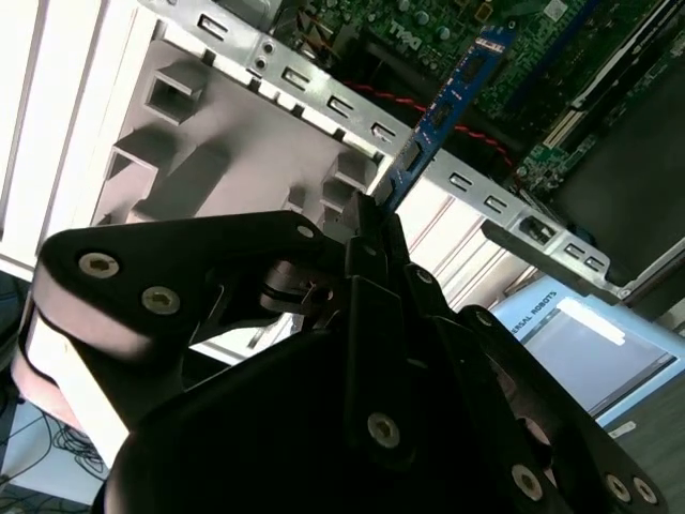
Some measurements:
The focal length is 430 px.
[request] How much distance separates the camera from the green motherboard @ (428, 32) (inches)?
[reply] 12.0
[request] Please tell me how long the ram @ (450, 102) is. Use inches.
[reply] 2.7
[request] Tell me the distance between the ram @ (450, 102) and the green motherboard @ (428, 32). Use inches.
[reply] 7.7
